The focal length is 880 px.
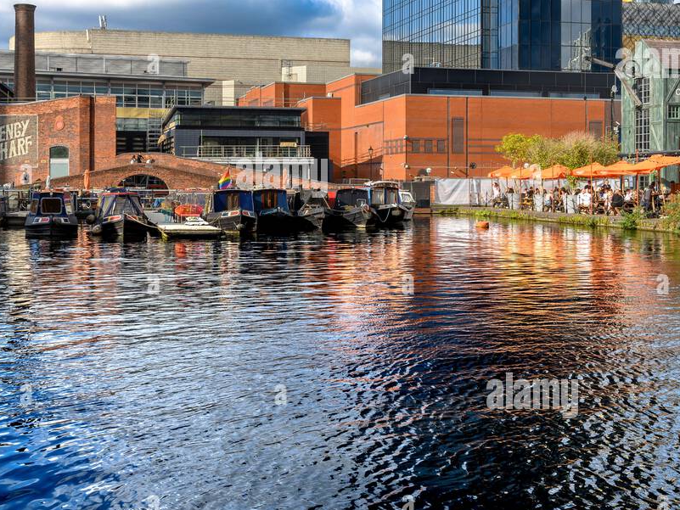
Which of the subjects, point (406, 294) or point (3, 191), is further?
point (3, 191)

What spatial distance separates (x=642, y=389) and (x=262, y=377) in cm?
478

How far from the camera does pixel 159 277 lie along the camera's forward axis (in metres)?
24.5

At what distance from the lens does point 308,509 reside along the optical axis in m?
7.18

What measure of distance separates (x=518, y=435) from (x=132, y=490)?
3.99 m

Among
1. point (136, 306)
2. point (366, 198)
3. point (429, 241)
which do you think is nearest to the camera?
point (136, 306)

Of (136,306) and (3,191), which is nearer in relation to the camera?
(136,306)

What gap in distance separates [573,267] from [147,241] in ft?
69.5

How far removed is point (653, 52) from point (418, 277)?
6411cm

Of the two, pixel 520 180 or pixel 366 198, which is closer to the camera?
pixel 366 198

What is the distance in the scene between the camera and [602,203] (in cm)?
5506

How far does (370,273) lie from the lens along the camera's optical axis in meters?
25.4

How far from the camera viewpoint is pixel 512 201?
71376 mm

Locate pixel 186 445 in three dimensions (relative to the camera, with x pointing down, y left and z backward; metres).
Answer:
(1.87, 1.51, -8.70)

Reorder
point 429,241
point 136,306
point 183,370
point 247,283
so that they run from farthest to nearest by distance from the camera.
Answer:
point 429,241, point 247,283, point 136,306, point 183,370

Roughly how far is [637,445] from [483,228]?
131 feet

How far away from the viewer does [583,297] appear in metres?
20.1

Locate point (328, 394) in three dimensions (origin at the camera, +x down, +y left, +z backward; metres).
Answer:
(1.70, 0.15, -10.88)

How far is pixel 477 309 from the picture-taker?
1820cm

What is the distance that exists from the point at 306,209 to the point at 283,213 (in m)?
4.16

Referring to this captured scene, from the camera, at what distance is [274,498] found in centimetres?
737

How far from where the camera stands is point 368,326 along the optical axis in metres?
15.9

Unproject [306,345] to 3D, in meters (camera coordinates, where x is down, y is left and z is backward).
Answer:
(1.43, 0.53, -14.01)
